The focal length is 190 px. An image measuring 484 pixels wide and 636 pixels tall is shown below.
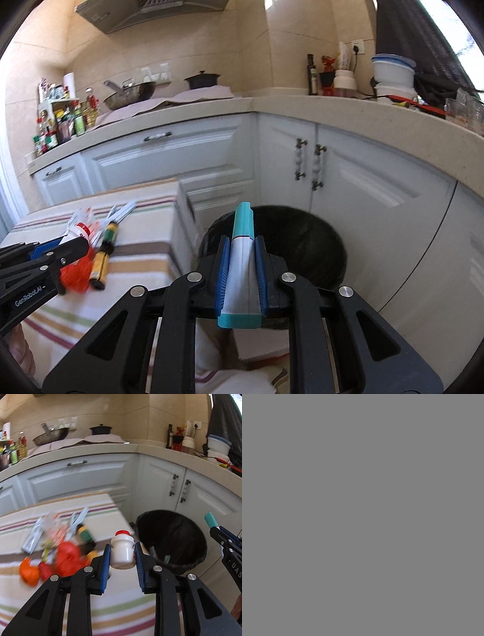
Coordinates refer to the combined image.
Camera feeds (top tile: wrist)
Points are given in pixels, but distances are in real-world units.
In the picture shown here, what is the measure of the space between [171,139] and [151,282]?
631 mm

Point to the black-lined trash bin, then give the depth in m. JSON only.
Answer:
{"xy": [302, 239], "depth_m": 0.409}

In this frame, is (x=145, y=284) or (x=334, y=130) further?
(x=334, y=130)

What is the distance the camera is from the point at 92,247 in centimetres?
21.4

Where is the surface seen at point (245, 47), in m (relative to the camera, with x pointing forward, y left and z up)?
(0.917, -0.017, 0.946)

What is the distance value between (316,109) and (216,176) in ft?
1.832

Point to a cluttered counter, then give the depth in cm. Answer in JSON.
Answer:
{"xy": [348, 109], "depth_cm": 26.1}

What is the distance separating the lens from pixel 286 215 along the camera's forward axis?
1.399 feet

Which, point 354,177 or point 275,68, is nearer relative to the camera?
point 354,177

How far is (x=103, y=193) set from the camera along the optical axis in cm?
42.2

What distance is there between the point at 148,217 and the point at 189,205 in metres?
0.187

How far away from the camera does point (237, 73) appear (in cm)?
110.7

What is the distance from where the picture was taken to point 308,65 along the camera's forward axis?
0.709m

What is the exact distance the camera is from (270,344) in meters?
0.358

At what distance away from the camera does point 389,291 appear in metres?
0.242

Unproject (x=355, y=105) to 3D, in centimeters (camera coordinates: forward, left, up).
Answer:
(24.2, -18.6, 14.9)

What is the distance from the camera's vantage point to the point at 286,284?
70 mm

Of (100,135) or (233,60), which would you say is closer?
(100,135)

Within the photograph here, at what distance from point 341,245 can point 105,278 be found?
38.2cm
